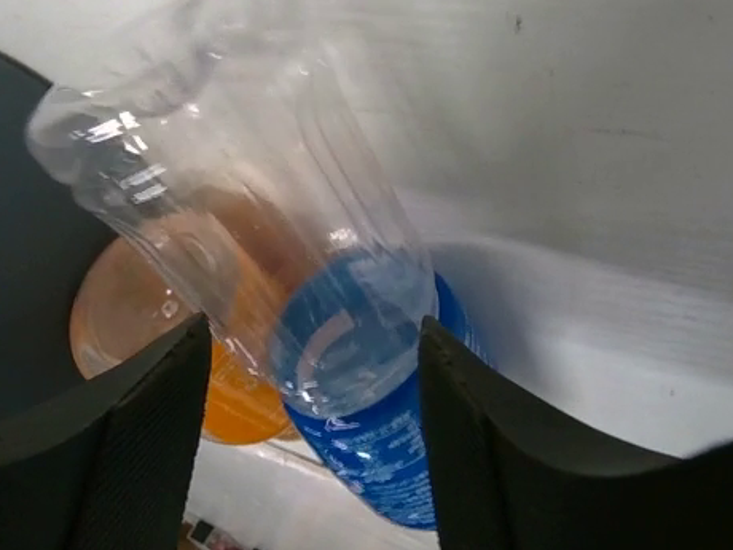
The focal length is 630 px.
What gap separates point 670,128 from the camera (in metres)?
0.126

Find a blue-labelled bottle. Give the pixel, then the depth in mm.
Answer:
(356,346), 154 mm

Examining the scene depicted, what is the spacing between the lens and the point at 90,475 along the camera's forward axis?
0.076 metres

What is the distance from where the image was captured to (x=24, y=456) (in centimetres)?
6.5

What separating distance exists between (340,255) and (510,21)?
6.4 cm

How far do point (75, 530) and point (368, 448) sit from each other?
10.4cm

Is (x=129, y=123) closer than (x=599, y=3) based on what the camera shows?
No

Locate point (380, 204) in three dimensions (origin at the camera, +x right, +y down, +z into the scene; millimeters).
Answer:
(3, -18, 163)

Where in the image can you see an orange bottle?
(238, 400)

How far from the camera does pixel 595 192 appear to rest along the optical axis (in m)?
0.147

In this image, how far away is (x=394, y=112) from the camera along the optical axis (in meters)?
0.155

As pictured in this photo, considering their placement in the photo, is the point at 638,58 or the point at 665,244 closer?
the point at 638,58

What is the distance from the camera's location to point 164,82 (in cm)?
14.4

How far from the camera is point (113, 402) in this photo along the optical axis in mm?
90

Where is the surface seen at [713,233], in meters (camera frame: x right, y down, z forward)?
(0.077, -0.009, 0.141)

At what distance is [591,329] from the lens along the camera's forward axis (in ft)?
0.610

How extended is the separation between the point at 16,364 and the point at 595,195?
0.176m

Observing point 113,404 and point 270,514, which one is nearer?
point 113,404

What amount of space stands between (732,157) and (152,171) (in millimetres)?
125
